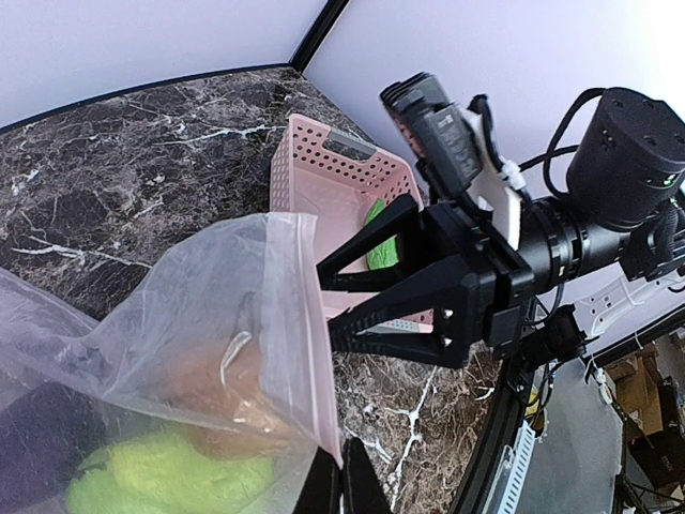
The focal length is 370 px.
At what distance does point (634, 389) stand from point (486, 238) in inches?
138.86

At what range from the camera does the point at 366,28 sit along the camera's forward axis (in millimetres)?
685

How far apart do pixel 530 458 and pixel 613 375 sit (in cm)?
318.1

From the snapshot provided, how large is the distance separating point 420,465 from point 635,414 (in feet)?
10.418

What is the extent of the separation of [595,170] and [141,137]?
1.578 feet

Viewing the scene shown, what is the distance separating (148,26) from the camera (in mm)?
403

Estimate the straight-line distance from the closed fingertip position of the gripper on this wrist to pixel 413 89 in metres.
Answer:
0.137

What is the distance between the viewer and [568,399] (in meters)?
0.614

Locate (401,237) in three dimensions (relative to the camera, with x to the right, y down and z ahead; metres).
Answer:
(0.042, -0.013, 0.220)

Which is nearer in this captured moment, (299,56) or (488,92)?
(488,92)

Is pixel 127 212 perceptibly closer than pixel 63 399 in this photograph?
No

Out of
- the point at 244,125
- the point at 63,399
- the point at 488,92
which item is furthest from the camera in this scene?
the point at 488,92

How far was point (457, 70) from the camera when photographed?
24.73 inches

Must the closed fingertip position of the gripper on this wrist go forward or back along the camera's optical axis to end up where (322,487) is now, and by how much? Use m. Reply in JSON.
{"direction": "back", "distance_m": 0.025}

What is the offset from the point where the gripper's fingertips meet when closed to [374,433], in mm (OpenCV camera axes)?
(42, 137, 279)

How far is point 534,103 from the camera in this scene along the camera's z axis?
576mm

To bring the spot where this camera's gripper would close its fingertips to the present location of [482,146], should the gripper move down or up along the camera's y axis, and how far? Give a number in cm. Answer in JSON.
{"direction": "up", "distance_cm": 10.4}

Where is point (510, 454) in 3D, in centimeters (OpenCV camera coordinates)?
(26.3, 29.1, 44.9)

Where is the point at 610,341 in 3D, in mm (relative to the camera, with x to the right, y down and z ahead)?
(656, 194, 682)

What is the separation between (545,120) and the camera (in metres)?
0.578

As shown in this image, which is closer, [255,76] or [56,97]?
[56,97]

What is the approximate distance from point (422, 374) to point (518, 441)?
221mm

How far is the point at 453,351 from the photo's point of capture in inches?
7.11

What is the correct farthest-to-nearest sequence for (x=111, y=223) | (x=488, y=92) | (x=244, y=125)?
(x=488, y=92)
(x=244, y=125)
(x=111, y=223)

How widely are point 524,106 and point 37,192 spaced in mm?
770

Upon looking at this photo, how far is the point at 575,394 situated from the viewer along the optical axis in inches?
25.08

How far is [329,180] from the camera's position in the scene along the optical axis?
565 mm
